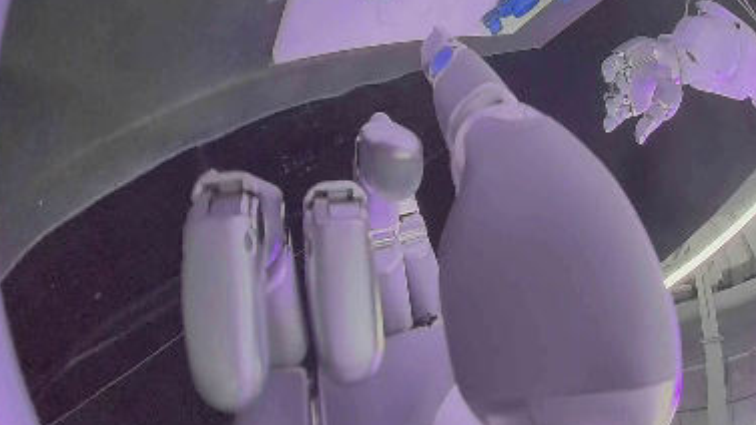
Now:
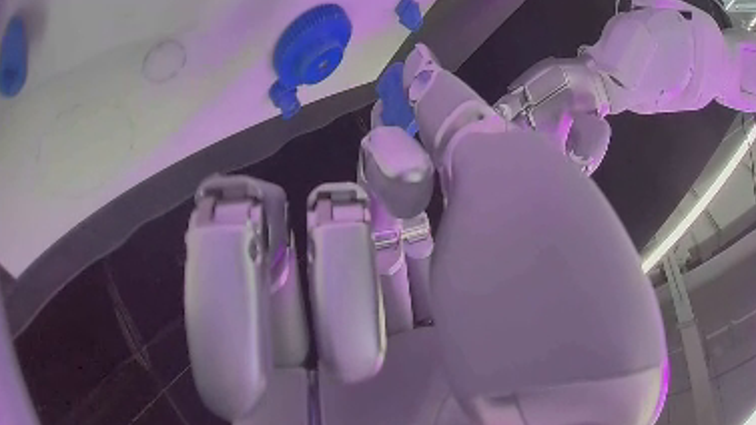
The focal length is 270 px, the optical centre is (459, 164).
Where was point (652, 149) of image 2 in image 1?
[699, 152]
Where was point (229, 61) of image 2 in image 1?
out of view
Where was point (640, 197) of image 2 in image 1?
[684, 195]
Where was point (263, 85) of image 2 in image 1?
[485, 6]
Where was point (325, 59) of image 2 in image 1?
[530, 2]
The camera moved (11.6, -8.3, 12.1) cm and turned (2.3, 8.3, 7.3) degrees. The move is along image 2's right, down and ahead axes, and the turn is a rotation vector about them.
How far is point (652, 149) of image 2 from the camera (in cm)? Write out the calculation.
Match in image 1: (699, 152)
Lens distortion: too large to triangulate
Estimated depth ~ 101.5 cm
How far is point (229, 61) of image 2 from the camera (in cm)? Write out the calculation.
Match in image 1: out of view, so can't triangulate
Estimated depth ~ 12.0 cm
